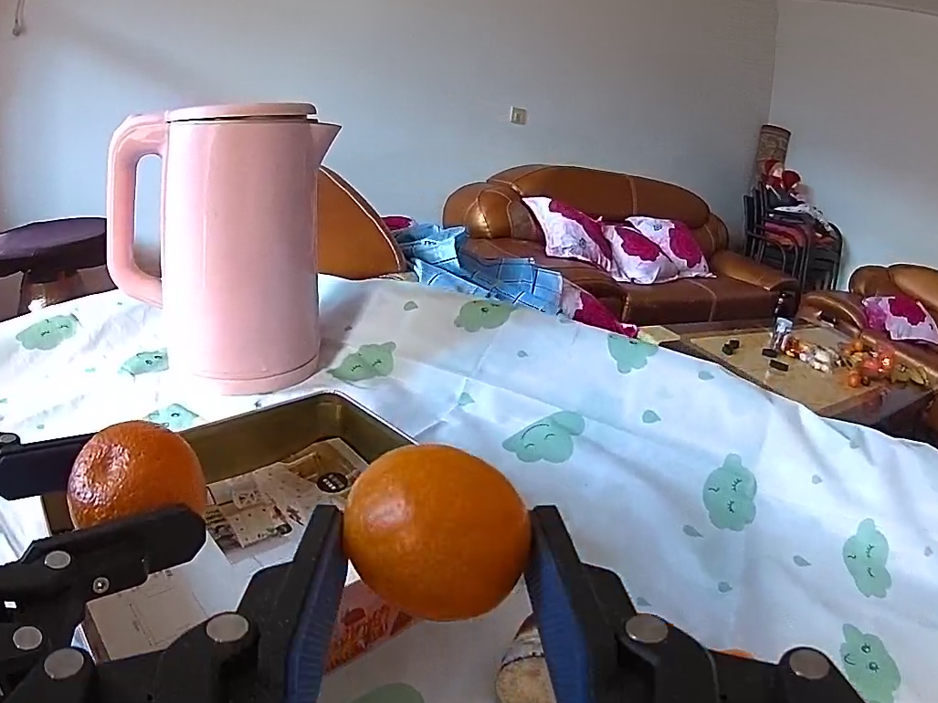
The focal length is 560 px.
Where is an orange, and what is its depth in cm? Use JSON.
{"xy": [437, 531], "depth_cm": 10.0}
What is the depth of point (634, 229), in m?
2.748
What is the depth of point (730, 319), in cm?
266.8
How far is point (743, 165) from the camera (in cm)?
369.1
